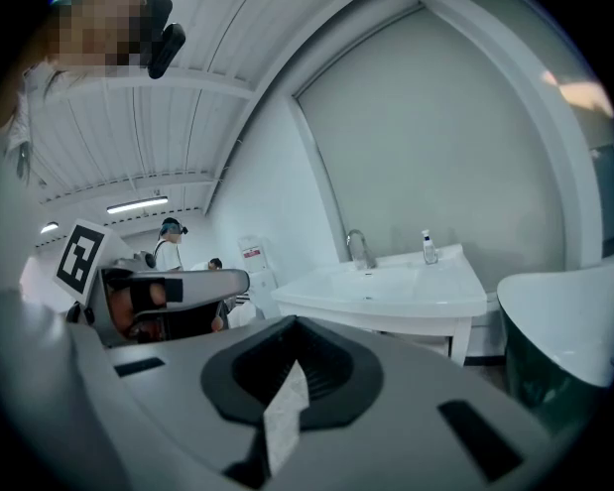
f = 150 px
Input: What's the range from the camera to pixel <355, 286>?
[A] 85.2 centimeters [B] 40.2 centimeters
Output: A
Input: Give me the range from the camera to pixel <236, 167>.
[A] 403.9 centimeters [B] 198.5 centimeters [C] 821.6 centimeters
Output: B
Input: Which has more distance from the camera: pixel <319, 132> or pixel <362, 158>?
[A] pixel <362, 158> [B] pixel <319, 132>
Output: B
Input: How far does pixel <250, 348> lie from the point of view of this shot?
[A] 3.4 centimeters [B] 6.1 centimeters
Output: B
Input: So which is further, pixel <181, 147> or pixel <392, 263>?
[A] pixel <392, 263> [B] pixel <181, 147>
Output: B
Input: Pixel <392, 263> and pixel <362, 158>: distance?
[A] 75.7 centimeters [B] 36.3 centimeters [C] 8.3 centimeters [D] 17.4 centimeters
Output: A
